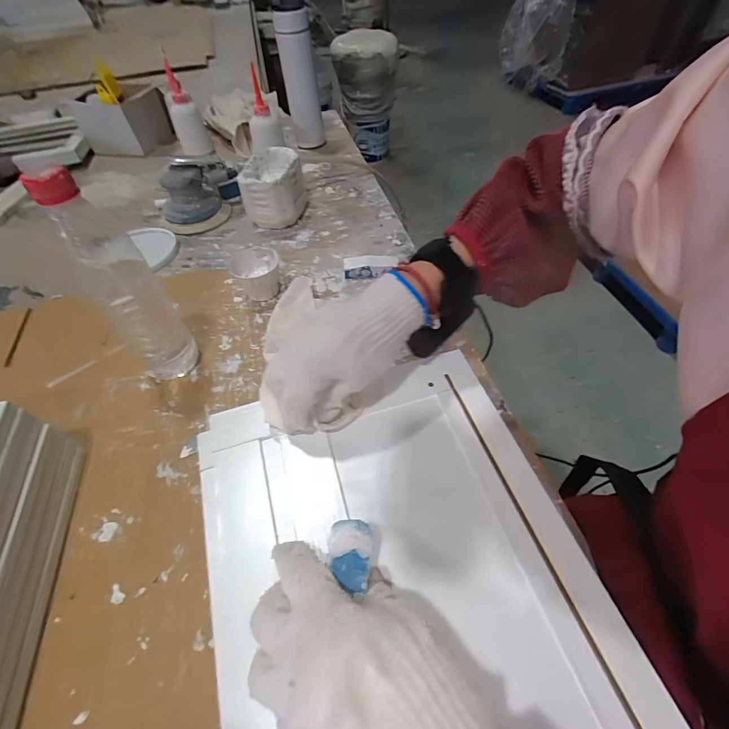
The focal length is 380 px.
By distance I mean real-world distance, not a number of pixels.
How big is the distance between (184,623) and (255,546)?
0.085m

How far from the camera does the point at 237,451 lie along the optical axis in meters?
0.318

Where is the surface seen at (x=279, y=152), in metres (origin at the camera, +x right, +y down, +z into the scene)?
(-0.139, -0.344, 0.617)

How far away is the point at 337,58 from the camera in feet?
6.657

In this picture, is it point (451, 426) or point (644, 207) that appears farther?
point (451, 426)

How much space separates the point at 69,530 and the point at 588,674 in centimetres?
41.0

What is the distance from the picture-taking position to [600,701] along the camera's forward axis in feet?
0.675

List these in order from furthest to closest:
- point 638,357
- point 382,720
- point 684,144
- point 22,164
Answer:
point 638,357 > point 22,164 > point 684,144 > point 382,720

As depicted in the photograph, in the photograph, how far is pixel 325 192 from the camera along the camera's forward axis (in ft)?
2.288

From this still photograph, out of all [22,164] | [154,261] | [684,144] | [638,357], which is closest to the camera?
[684,144]

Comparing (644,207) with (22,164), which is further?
(22,164)

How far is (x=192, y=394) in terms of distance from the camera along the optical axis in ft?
1.370

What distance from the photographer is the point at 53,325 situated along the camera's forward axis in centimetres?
48.3

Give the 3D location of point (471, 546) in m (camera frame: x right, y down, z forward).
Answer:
(0.072, 0.123, 0.257)

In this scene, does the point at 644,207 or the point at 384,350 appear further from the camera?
the point at 384,350

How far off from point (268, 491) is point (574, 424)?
1.201 metres

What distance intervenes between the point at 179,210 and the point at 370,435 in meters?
0.535

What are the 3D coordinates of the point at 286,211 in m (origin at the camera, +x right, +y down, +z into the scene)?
(-0.123, -0.240, 0.596)

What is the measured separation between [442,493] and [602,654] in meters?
0.124

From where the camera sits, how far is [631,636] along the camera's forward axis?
0.714ft

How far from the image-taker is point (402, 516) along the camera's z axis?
10.77 inches

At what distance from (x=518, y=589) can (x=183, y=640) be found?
0.792ft

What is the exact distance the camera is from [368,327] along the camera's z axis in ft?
0.855
